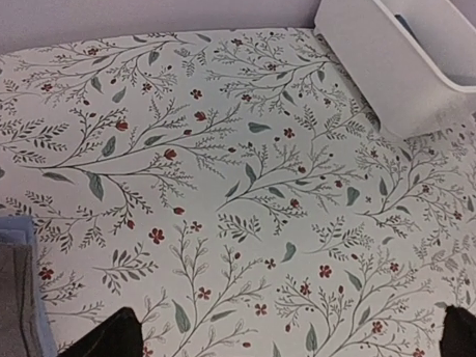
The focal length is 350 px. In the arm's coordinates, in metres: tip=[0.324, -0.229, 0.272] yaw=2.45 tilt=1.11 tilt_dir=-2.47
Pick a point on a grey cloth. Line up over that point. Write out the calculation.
Grey cloth: at (4, 296)
Spot straight below the gripper: (187, 356)
Gap right in the picture ≈ -0.165 m
Gap up in the picture ≈ 0.013 m
Picture right, in the arm's axes = (cos(yaw), sin(yaw)) = (cos(2.45), sin(2.45)) = (-0.770, 0.638)
Picture up, in the arm's axes = (-sin(yaw), cos(yaw)) = (-0.638, -0.770)
Move = gap right × picture right + gap up × picture up = -0.165 × (-0.770, 0.638) + 0.013 × (-0.638, -0.770) = (0.119, -0.115) m
Target = tip + move = (0.324, -0.229) + (0.119, -0.115) = (0.443, -0.344) m
Distance to move = √(0.119² + (-0.115)²) = 0.165 m
Lined up to begin with (within 0.02 m)? 0.165 ≥ 0.02, so no
